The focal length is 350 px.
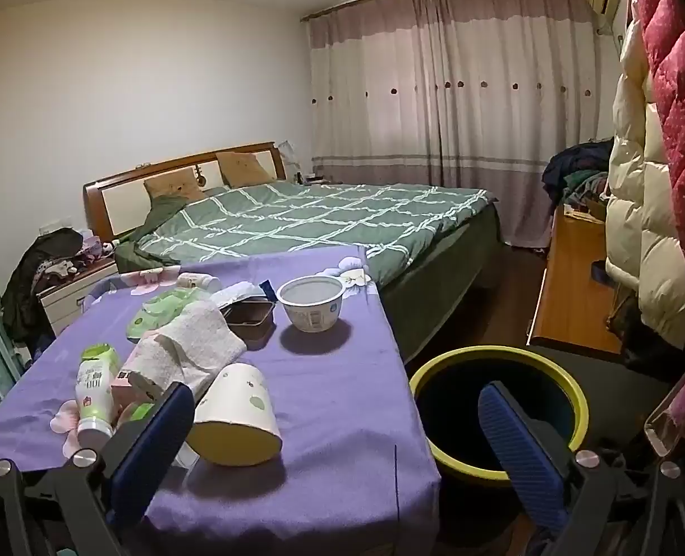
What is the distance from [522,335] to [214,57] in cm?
332.0

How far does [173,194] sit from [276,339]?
2.29 meters

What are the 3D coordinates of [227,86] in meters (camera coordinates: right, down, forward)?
(-1.067, -1.818, 2.754)

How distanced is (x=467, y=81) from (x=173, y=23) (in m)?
2.67

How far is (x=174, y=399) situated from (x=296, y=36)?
165.99 inches

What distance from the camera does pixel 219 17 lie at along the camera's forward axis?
246.0cm

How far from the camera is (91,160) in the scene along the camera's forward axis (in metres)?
1.93

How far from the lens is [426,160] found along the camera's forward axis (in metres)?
3.12

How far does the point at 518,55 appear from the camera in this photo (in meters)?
2.22

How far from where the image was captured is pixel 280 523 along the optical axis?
20.8 cm

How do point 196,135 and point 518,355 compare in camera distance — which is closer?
point 518,355

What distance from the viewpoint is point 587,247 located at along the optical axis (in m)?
1.16

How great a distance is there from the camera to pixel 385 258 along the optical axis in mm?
1137

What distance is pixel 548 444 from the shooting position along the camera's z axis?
7.3cm

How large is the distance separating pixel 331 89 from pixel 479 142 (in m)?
1.71

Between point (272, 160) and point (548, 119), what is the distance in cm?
263.3

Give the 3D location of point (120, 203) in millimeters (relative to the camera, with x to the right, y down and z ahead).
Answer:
(-1635, -565, 2125)

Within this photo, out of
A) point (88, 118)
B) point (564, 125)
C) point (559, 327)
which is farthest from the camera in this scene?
point (564, 125)

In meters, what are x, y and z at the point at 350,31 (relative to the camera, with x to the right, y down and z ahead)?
(0.097, -2.638, 2.997)

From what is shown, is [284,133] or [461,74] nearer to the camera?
[461,74]

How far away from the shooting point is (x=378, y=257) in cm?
115.0

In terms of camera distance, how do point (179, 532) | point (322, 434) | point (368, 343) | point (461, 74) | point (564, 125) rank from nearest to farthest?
point (179, 532)
point (322, 434)
point (368, 343)
point (564, 125)
point (461, 74)

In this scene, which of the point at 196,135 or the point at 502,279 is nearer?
the point at 502,279
